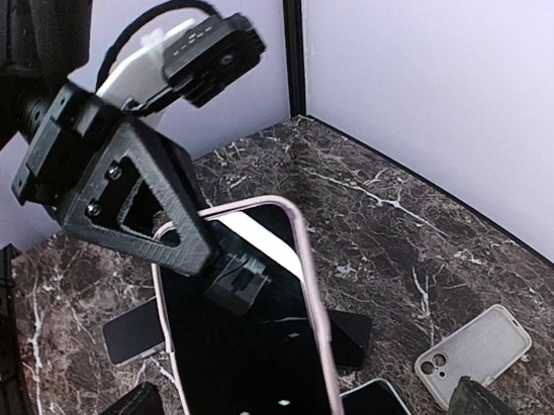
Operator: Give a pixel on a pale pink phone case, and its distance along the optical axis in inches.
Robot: (314,291), 5.4 in
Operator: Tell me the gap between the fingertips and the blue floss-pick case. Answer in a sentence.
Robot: I don't see any blue floss-pick case in this image.
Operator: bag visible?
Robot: No.
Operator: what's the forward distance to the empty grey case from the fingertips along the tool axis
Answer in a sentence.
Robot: Along the tool axis, the empty grey case sits beyond the tool tip by 7.6 in.
